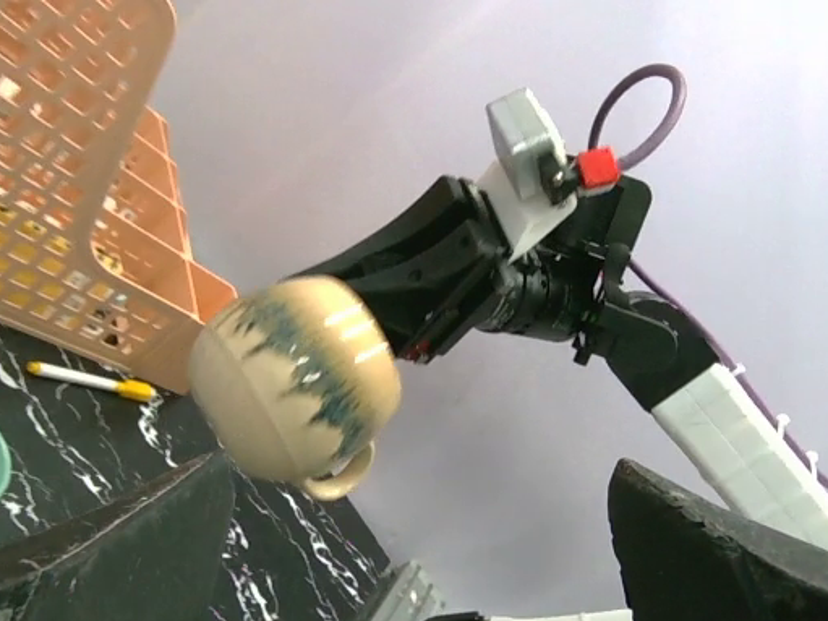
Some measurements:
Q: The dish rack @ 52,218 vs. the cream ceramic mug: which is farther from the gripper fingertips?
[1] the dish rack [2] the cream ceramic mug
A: 1
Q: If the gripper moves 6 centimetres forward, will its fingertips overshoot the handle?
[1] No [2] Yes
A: 1
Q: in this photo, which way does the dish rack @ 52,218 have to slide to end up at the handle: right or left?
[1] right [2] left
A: 1
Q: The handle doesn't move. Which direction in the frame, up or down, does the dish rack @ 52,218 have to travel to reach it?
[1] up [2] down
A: 2
